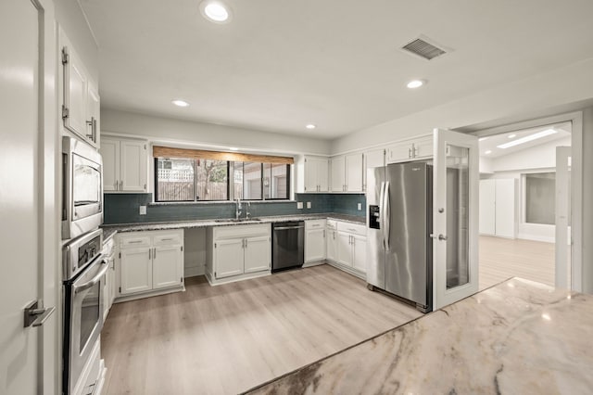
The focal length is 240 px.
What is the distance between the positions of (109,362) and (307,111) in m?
3.41

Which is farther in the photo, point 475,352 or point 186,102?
point 186,102

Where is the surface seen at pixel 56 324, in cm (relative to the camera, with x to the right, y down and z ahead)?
(-106, 56, 108)

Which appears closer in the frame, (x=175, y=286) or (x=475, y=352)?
(x=475, y=352)

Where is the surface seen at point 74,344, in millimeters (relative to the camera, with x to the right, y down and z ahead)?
(-1097, 726, 1208)

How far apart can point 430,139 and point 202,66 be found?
2919mm

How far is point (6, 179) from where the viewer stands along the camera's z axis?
704mm

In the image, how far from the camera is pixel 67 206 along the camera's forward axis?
45.2 inches

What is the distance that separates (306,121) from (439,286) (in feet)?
9.52

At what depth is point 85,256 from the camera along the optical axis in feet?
4.57

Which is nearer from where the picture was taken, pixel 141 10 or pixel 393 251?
pixel 141 10

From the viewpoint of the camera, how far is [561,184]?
2865 mm

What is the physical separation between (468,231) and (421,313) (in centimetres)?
114

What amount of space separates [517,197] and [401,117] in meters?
6.72

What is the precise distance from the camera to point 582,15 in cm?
159

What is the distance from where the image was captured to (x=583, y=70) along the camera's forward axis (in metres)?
2.12

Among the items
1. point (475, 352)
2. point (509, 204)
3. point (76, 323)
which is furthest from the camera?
point (509, 204)

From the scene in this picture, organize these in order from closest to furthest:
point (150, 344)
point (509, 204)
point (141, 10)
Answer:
1. point (141, 10)
2. point (150, 344)
3. point (509, 204)

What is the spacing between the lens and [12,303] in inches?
28.7

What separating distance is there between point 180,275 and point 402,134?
3.87m

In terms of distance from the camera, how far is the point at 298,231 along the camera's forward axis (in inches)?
176

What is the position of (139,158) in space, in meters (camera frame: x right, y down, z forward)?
(-2.23, -0.56, 3.47)

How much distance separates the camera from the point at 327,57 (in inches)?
82.4
